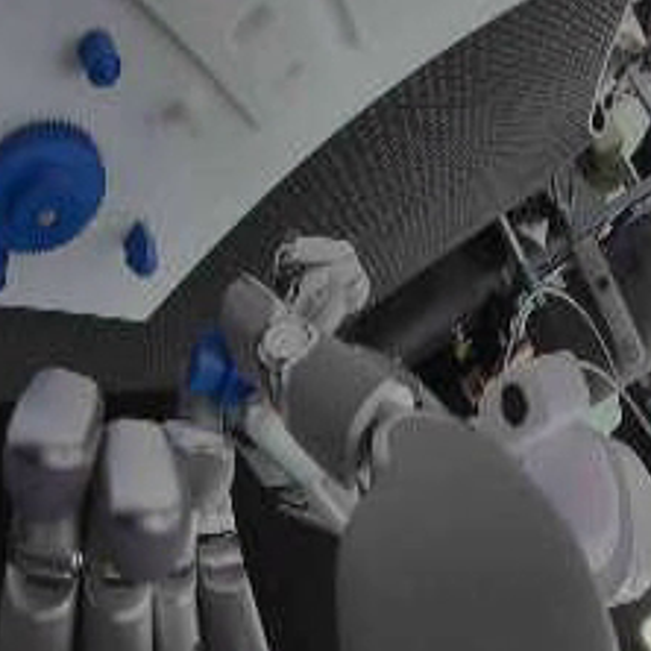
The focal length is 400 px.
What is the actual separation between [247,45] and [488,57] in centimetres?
20.1

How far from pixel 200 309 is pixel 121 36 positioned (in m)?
0.256

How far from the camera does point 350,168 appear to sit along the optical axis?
0.324 m

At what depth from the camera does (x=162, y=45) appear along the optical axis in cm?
15.1

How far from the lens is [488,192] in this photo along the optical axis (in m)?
0.527

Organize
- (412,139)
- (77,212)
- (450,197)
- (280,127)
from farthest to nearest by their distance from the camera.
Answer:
(450,197) → (412,139) → (280,127) → (77,212)

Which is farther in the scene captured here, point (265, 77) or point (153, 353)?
point (153, 353)

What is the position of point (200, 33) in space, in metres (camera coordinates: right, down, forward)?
(-0.047, -0.101, 0.151)

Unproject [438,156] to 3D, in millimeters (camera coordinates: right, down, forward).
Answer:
(110, -135, 381)

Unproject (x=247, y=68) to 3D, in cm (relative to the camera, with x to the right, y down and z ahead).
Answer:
(-3.4, -10.1, 18.1)

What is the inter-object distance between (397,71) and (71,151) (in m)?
0.197

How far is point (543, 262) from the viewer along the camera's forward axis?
1145 mm

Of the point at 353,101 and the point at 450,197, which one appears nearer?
the point at 353,101

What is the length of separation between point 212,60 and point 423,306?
1.375 m

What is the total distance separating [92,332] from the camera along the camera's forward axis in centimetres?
28.6

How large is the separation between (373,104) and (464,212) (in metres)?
0.324

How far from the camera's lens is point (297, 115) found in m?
0.237

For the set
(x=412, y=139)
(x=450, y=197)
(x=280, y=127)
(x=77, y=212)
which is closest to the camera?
(x=77, y=212)

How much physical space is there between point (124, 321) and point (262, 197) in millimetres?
139

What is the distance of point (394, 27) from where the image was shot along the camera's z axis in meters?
0.214

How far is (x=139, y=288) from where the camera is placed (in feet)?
0.914

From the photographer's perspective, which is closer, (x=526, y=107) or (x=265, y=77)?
(x=265, y=77)

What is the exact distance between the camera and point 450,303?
58.07 inches
